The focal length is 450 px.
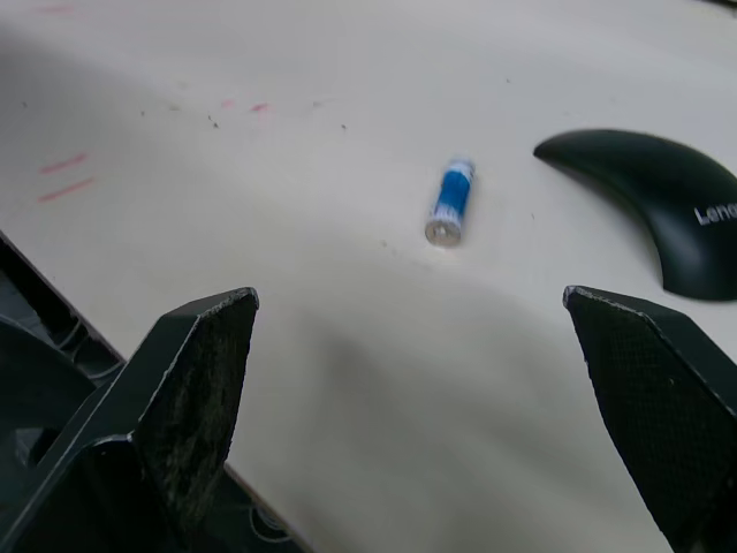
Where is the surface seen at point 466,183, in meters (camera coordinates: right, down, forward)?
(0.042, -0.037, 0.189)

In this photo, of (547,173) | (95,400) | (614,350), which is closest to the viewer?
(95,400)

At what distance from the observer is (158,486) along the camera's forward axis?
0.058 meters

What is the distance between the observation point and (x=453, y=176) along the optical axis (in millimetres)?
190

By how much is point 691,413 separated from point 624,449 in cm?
2.0

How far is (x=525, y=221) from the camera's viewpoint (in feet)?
0.617

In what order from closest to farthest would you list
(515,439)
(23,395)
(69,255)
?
1. (515,439)
2. (69,255)
3. (23,395)

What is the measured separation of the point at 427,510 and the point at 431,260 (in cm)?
8.8

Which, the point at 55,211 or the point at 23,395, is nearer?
the point at 55,211

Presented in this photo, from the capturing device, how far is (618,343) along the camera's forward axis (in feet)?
0.264

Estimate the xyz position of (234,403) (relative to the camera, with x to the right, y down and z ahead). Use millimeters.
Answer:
(-26, 26, 88)

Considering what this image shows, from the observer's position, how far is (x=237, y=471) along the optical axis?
4.50 inches

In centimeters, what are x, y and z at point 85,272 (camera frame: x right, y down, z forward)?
(-10.3, 0.0, 16.3)

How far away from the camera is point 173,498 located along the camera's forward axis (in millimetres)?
61

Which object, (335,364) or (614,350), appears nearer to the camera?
(614,350)

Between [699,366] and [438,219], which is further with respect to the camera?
[438,219]

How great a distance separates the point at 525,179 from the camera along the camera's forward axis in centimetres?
20.9

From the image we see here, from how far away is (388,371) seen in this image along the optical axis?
0.446 feet

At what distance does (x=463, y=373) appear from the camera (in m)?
0.134

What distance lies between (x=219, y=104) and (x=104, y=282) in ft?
0.427

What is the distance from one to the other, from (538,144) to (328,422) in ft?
0.577

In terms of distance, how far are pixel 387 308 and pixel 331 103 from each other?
5.83 inches

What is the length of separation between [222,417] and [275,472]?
0.044 meters
